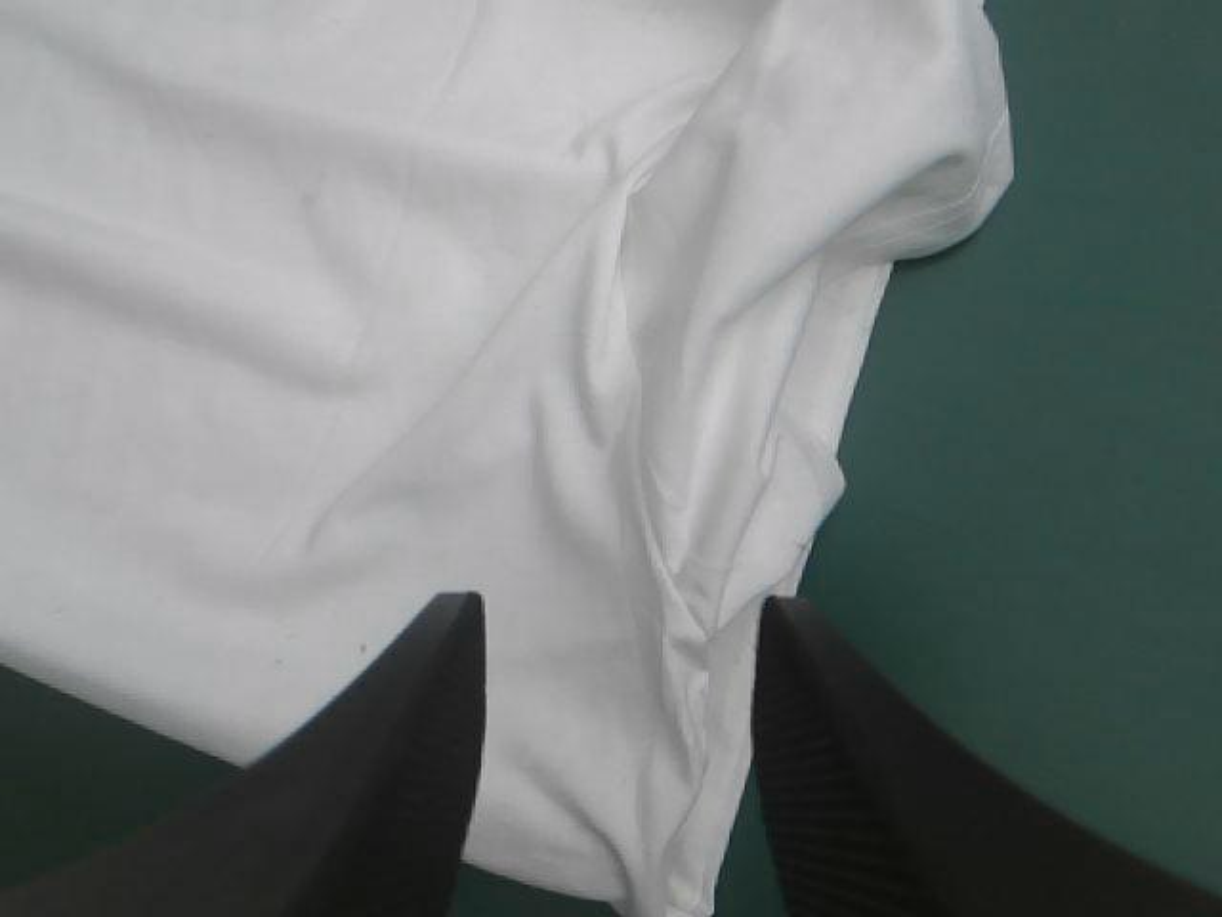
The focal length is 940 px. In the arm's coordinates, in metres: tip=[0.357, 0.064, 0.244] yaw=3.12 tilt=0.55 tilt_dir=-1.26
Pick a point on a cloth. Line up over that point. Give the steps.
Cloth: pixel (405, 300)
Where the gripper would land: (705, 611)
Error right in the image ≈ -0.102 m
Error up in the image ≈ 0.096 m
Image right, in the arm's axes = (cos(yaw), sin(yaw)) = (cos(3.12), sin(3.12)) = (-1.000, 0.022)
Image up, in the arm's axes = (-sin(yaw), cos(yaw)) = (-0.022, -1.000)
Move = error right × image right + error up × image up = -0.102 × (-1.000, 0.022) + 0.096 × (-0.022, -1.000) = (0.100, -0.098) m
Target = tip + move = (0.357, 0.064) + (0.100, -0.098) = (0.457, -0.034) m
Length of the move = √(0.100² + (-0.098)²) = 0.140 m
Lined up before the move (within 0.02 m)? 0.140 ≥ 0.02, so no
